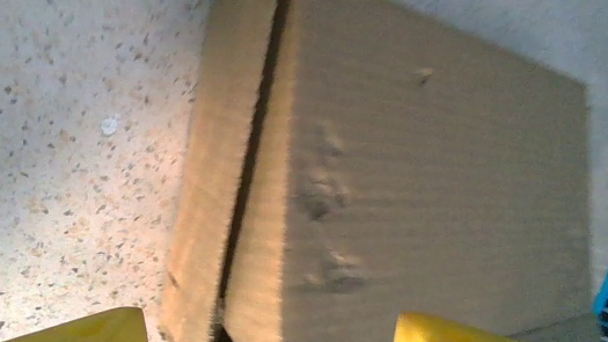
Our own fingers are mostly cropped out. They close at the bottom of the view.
1. Which side of the fingers is the box @ x=386, y=166 on, and how far over?
Maybe 48mm right.
2. Is the box @ x=386, y=166 still farther away than 200mm along the line the tool tip is pointing? (Y/N)
N
